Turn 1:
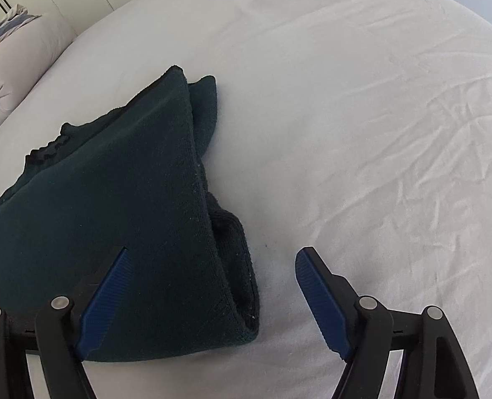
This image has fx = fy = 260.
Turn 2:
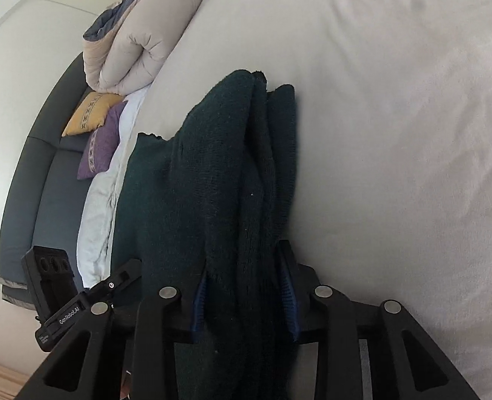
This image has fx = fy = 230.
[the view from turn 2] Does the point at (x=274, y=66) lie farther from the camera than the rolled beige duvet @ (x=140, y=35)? no
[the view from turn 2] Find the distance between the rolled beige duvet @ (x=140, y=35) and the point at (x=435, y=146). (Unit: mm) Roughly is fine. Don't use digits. nine hundred ninety-one millimetres
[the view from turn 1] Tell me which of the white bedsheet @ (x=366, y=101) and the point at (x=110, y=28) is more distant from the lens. the point at (x=110, y=28)
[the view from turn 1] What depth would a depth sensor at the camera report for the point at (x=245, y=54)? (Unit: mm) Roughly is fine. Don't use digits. three hundred twenty-seven millimetres
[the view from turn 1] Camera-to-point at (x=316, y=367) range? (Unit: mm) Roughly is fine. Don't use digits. one hundred thirty-four millimetres
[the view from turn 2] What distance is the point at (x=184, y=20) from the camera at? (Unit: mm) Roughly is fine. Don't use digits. seven hundred seventy-seven millimetres
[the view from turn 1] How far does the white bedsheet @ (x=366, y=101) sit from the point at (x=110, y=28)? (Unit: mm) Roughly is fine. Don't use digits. nine hundred ninety-nine millimetres
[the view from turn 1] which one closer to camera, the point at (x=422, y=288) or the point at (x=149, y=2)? the point at (x=422, y=288)
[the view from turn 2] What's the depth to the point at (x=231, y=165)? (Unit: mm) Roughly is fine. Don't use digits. one hundred fifteen millimetres
